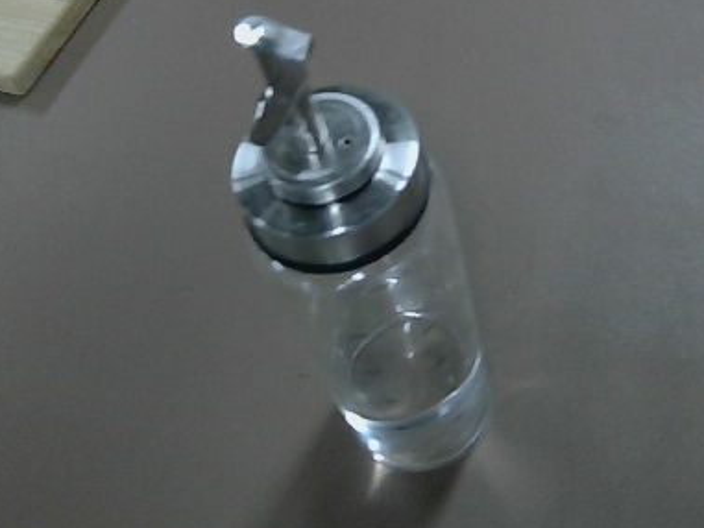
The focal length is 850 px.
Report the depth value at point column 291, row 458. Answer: About 35.7 centimetres.
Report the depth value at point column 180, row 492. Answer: About 36.1 centimetres.
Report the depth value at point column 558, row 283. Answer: About 37.0 centimetres.
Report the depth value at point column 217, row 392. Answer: About 37.9 centimetres.
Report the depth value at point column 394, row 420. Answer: About 30.6 centimetres.
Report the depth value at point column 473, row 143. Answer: About 41.7 centimetres.
